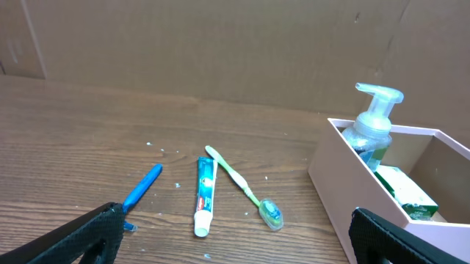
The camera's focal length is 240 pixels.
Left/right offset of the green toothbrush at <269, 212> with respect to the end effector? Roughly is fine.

Right: 4 centimetres.

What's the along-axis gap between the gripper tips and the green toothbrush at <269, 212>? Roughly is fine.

15 centimetres.

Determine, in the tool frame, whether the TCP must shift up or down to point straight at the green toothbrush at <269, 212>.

Down.

